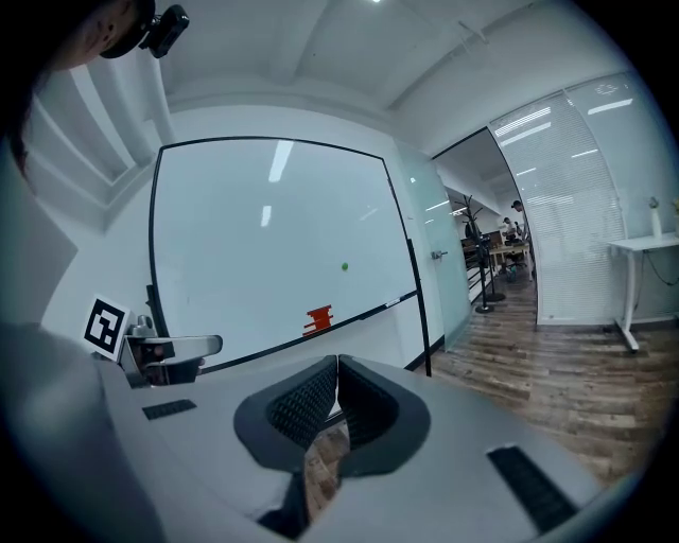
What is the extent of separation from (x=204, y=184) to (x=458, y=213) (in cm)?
278.8

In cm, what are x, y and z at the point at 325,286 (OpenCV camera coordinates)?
(-6.0, 5.4, 63.9)

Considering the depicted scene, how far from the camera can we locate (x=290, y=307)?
56.5 centimetres

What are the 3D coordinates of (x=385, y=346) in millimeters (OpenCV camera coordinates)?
(345, 552, 1134)

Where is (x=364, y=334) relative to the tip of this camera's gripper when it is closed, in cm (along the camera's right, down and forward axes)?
(17.4, 36.6, 94.9)

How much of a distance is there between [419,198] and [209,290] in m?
1.823

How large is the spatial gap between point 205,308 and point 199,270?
12.3cm

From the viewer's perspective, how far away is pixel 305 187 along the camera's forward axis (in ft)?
2.098

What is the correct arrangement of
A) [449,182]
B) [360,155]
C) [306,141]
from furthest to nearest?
[449,182] > [360,155] > [306,141]

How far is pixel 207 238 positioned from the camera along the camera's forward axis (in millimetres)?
451

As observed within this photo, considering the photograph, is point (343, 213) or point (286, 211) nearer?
point (286, 211)

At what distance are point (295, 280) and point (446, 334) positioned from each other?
5.357 feet

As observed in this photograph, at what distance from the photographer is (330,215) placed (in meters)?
0.684

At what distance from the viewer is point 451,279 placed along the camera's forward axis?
61.72 inches

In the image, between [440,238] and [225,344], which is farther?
[440,238]

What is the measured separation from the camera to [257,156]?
1.794 feet

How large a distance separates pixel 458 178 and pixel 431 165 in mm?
723

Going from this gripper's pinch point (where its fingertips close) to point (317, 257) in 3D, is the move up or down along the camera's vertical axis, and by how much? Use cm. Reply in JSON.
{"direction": "up", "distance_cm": 11.8}

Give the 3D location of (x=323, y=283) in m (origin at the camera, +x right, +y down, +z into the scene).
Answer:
(-0.068, 0.041, 0.635)

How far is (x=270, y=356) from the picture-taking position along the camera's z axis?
76.8 centimetres

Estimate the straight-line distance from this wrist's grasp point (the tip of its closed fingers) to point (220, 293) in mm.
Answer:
524

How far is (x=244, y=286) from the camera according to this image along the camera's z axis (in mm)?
499

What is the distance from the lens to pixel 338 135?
3.741 feet

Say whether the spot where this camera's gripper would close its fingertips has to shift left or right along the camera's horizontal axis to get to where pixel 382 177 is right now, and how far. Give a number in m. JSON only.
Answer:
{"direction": "right", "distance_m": 0.266}

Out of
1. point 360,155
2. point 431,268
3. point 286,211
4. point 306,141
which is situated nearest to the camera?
point 286,211

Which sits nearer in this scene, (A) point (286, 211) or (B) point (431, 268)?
(A) point (286, 211)

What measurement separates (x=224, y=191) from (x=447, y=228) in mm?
2068
